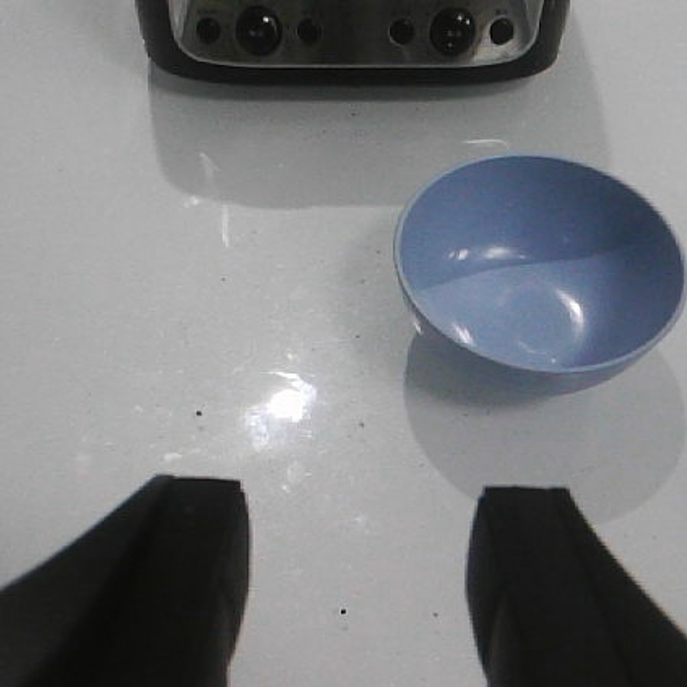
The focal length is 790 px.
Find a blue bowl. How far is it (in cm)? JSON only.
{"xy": [538, 267], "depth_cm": 42.4}
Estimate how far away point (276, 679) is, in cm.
31.0
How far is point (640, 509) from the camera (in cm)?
35.5
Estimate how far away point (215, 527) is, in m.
0.104
